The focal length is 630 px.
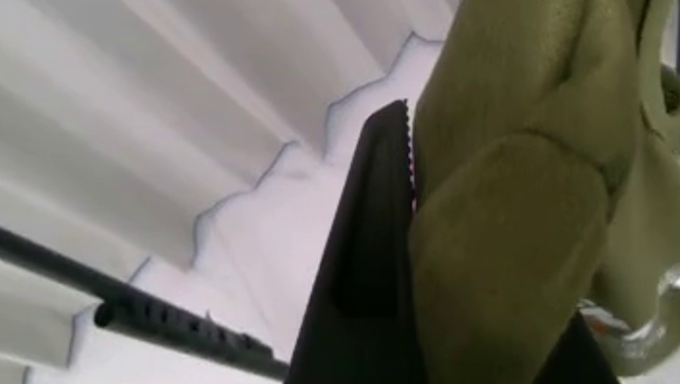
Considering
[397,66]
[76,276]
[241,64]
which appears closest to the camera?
[76,276]

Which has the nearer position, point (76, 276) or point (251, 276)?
point (76, 276)

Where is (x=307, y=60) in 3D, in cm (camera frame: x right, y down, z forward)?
(-7.3, -29.5, 139.0)

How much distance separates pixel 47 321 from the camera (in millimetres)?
1514

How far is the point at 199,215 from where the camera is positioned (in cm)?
155.4

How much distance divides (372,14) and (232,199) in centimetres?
55.8

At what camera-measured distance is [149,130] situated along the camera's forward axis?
1298 mm

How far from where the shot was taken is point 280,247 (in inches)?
56.38

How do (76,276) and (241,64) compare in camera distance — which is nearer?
(76,276)

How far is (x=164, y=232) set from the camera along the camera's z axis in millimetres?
1447

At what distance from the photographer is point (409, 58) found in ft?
4.898

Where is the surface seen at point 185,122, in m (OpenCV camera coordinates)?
(-0.323, -0.147, 1.319)

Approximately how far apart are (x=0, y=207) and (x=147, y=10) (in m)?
0.465

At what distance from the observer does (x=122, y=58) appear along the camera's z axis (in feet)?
3.775

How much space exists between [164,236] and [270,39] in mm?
509

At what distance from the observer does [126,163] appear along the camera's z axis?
4.407ft

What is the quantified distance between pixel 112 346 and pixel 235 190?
457 millimetres

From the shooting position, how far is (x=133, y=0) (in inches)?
42.59

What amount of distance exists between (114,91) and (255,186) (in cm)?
44.3

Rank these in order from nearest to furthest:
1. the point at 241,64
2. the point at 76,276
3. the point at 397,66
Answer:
the point at 76,276 → the point at 241,64 → the point at 397,66

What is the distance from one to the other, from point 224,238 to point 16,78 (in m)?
0.590

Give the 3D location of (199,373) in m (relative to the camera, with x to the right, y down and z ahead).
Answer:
(-0.300, 0.384, 1.382)
